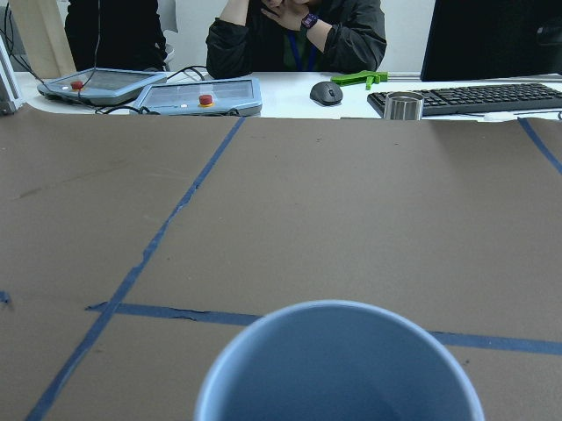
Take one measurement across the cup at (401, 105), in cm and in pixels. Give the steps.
Physical size ≈ 5.6 cm
Endpoints: (385, 105), (422, 105)
Size in the image = 422 − 385 = 37 px
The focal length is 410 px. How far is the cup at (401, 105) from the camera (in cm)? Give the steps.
Distance = focal length × physical size ÷ size in the image = 410 × 5.6 ÷ 37 = 62.1 cm
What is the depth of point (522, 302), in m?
0.289
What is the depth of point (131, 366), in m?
0.254
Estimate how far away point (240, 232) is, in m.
0.372
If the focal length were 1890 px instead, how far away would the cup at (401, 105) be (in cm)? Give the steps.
Distance = focal length × physical size ÷ size in the image = 1890 × 5.6 ÷ 37 = 286.1 cm
